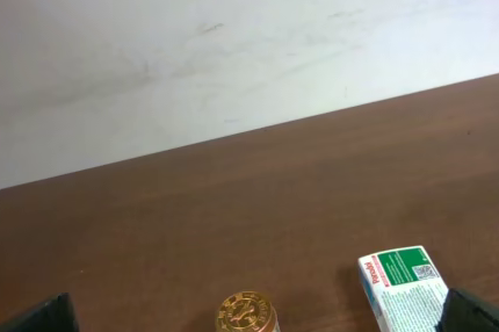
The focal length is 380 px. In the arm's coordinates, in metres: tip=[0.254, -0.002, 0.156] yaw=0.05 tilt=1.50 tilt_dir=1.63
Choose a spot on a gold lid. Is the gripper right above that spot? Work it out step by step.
Gold lid: at (246, 315)
Spot straight below the gripper: below the picture
Gap right in the picture ≈ -0.035 m
Gap up in the picture ≈ 0.099 m
Picture right, in the arm's axes = (cos(yaw), sin(yaw)) = (cos(0.05), sin(0.05)) = (0.999, 0.050)
Picture up, in the arm's axes = (-sin(yaw), cos(yaw)) = (-0.050, 0.999)
Move = gap right · picture right + gap up · picture up = -0.035 · (0.999, 0.050) + 0.099 · (-0.050, 0.999) = (-0.040, 0.097) m
Goal = tip + move = (0.254, -0.002) + (-0.040, 0.097) = (0.214, 0.095) m
Length of the move = √((-0.040)² + 0.097²) = 0.105 m
Lined up (within 0.02 m)? 0.105 ≥ 0.02, so no
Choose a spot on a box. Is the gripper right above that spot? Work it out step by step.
Box: at (402, 280)
Spot straight below the gripper: below the picture
Gap right in the picture ≈ 0.072 m
Gap up in the picture ≈ 0.129 m
Picture right, in the arm's axes = (cos(yaw), sin(yaw)) = (cos(0.05), sin(0.05)) = (0.999, 0.050)
Picture up, in the arm's axes = (-sin(yaw), cos(yaw)) = (-0.050, 0.999)
Move = gap right · picture right + gap up · picture up = 0.072 · (0.999, 0.050) + 0.129 · (-0.050, 0.999) = (0.065, 0.132) m
Goal = tip + move = (0.254, -0.002) + (0.065, 0.132) = (0.319, 0.130) m
Length of the move = √(0.065² + 0.132²) = 0.147 m
Lined up (within 0.02 m)? 0.147 ≥ 0.02, so no
